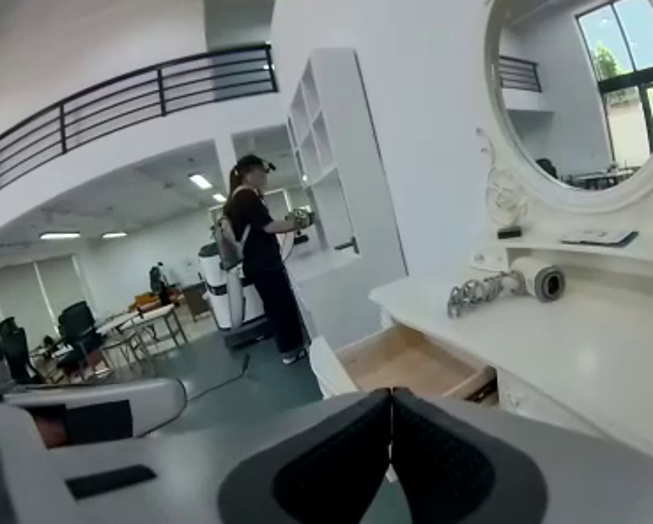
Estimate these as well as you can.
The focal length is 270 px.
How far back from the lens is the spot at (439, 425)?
71 millimeters, roughly.
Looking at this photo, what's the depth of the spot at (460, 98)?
It's 687 millimeters away.
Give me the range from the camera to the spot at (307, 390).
1659 millimeters from the camera.
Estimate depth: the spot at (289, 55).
Roughly 2496 millimeters.
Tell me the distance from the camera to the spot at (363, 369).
That's 653 millimeters.
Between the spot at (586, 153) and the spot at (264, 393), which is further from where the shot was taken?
My answer is the spot at (264, 393).
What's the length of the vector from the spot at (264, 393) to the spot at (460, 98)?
The distance is about 1971 millimeters.
